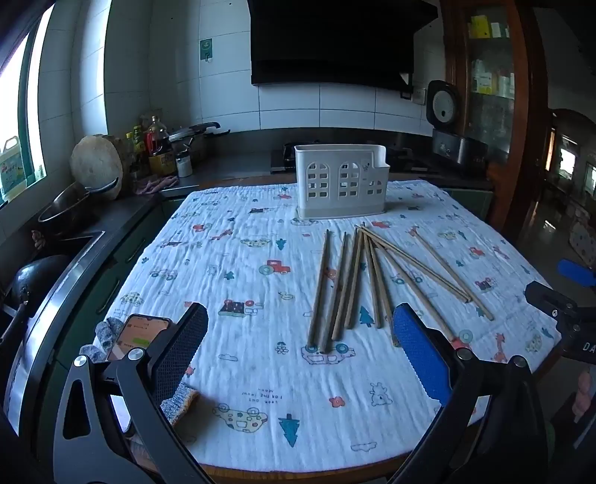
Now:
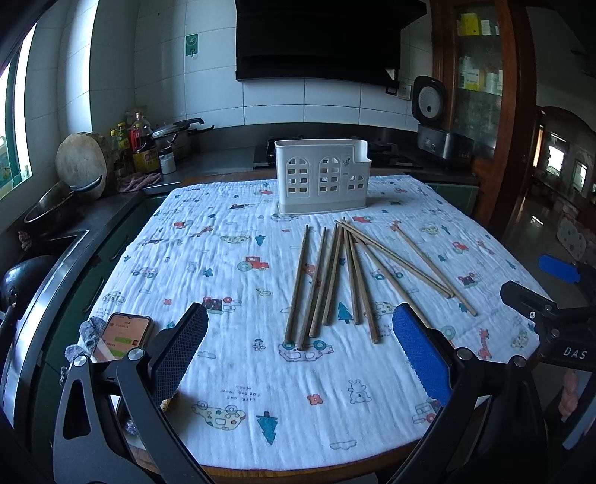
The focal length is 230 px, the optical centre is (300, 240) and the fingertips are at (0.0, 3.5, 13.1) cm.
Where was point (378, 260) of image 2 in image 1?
[398, 265]
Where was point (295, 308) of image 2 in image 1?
[317, 312]
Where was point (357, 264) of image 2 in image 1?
[377, 269]
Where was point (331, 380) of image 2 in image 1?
[353, 383]
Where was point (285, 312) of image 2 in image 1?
[308, 315]
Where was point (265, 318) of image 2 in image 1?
[287, 321]
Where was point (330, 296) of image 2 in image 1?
[352, 300]
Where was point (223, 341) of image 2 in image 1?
[245, 344]
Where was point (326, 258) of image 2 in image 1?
[347, 262]
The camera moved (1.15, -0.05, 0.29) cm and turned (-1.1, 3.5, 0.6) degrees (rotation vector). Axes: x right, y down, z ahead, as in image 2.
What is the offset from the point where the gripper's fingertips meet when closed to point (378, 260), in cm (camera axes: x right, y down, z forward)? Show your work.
Match in image 1: (398, 265)
Lens distortion: small
Without the rotation = (398, 265) rotated by (1.1, -3.5, -0.6) degrees = (382, 259)
Shift in x = 382 − 378 = 4 px, too small to triangulate
Depth by eye ≈ 33.0 cm
Right of the camera ≈ 11.6 cm
Down from the camera ≈ 3.0 cm
From the fingertips = (right, down, depth) − fingertips = (11.6, 3.0, 33.0) − (0.0, 3.5, 13.1) = (11.6, -0.5, 19.9) cm
Between the fingers? no
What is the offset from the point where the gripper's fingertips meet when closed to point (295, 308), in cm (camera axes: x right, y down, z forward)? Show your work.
Match in image 1: (317, 312)
Lens distortion: small
Without the rotation = (317, 312) rotated by (1.1, -3.5, -0.6) degrees = (304, 307)
Shift in x = 304 − 295 = 9 px, too small to triangulate
Depth by eye ≈ 26.3 cm
Right of the camera ≈ -0.7 cm
Down from the camera ≈ 8.0 cm
From the fingertips = (right, down, depth) − fingertips = (-0.7, 8.0, 26.3) − (0.0, 3.5, 13.1) = (-0.7, 4.5, 13.2) cm
Between the fingers? no
